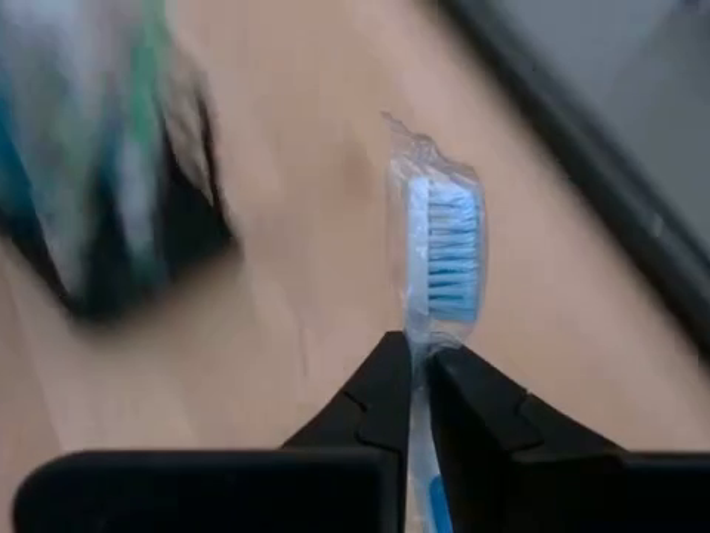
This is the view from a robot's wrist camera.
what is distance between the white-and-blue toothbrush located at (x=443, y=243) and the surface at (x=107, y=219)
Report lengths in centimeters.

~17.9 centimeters

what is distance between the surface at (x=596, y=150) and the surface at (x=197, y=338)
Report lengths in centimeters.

~25.3 centimeters

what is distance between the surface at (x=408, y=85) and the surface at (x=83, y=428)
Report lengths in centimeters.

~26.0 centimeters

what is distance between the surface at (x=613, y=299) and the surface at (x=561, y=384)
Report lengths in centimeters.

~6.4 centimeters

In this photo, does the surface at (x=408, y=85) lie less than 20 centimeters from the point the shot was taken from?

nope

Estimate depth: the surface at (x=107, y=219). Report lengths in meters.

0.216 meters or so.

